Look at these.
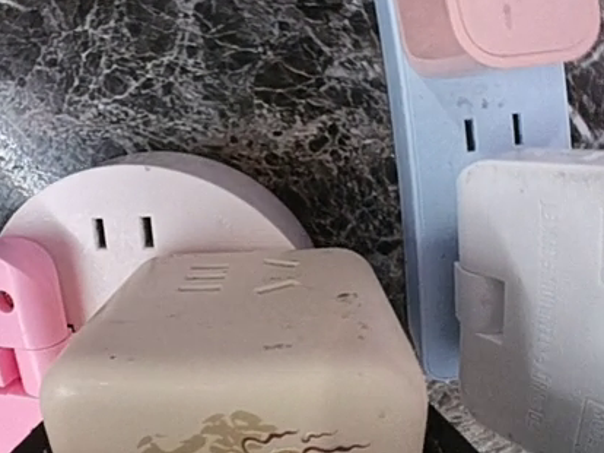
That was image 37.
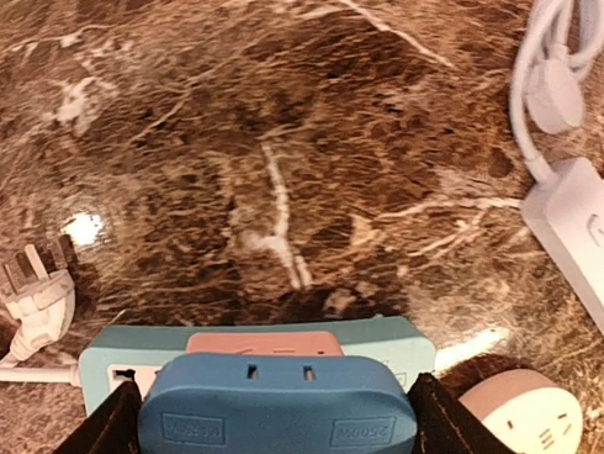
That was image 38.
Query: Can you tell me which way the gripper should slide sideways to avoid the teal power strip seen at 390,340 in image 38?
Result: left
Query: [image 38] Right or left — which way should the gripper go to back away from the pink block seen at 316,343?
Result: left
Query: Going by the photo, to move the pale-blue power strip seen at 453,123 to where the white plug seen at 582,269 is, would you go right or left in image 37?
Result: right
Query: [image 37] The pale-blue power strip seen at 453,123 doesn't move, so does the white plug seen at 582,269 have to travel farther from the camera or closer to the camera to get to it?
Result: farther
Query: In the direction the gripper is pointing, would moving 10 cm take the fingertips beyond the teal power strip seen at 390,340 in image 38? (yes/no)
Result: yes
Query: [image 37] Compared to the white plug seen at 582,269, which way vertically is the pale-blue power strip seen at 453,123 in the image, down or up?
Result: up
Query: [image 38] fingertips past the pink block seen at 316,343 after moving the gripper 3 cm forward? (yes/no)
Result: no
